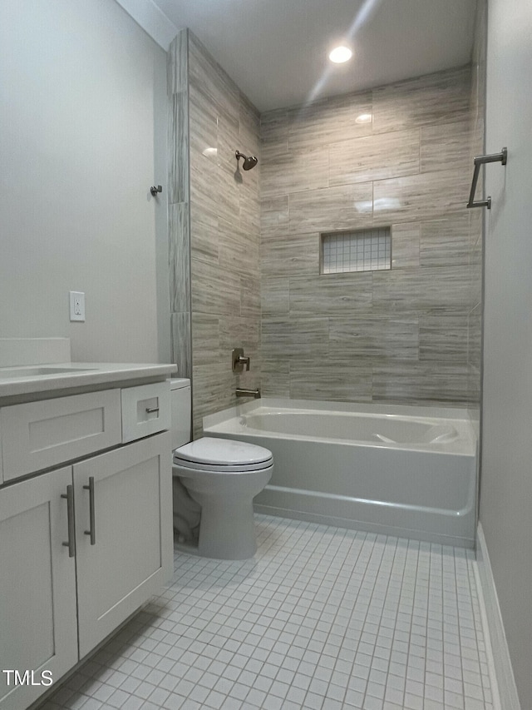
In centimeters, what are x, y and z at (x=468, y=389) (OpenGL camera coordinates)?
(114, -20, -239)

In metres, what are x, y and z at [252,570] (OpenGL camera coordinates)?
(-0.06, -0.87, -1.71)

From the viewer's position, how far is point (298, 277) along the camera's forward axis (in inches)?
116

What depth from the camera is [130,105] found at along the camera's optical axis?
1968 mm

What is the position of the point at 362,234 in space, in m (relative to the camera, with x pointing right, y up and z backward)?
(0.64, 0.80, -2.82)

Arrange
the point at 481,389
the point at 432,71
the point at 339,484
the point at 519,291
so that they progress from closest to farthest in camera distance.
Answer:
the point at 519,291 < the point at 481,389 < the point at 339,484 < the point at 432,71

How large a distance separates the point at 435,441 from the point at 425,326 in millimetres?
785

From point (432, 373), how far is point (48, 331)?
6.92 feet

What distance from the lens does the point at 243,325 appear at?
2.80 m

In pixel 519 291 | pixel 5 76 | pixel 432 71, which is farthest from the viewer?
pixel 432 71

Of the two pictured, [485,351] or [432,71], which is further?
[432,71]

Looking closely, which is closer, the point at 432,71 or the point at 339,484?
the point at 339,484

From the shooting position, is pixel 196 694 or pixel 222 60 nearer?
pixel 196 694

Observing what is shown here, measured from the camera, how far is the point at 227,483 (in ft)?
5.61

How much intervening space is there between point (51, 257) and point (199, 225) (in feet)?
2.89

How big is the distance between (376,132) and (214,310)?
1542mm

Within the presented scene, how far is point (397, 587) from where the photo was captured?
5.18 ft

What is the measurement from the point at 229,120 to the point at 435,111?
4.09ft

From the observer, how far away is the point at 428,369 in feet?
8.58

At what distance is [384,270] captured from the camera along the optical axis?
8.93 ft

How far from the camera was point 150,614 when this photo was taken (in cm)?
143

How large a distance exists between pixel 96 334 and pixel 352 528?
1.49 m

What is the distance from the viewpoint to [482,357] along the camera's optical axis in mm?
1734
